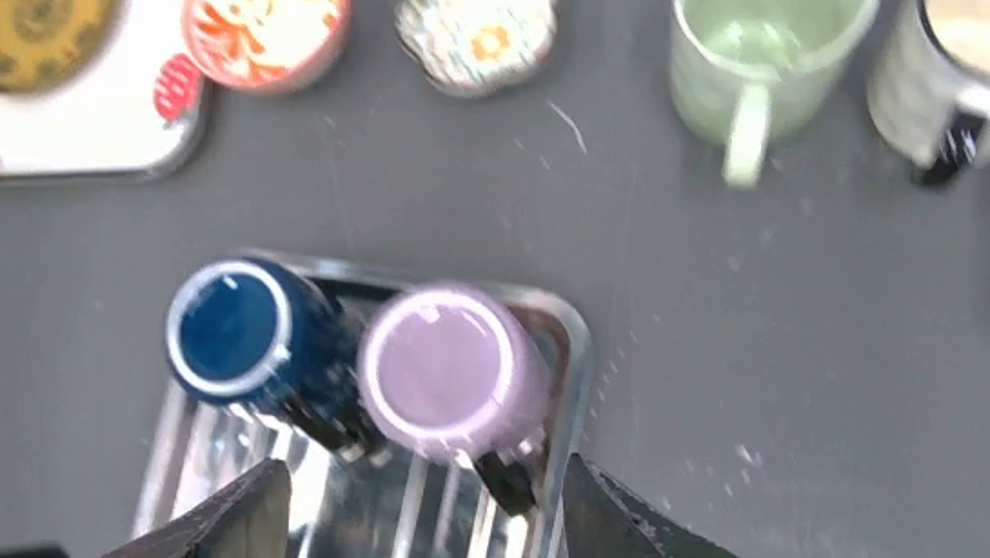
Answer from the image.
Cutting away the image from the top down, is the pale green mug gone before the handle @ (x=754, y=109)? yes
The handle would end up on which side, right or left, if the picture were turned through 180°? left
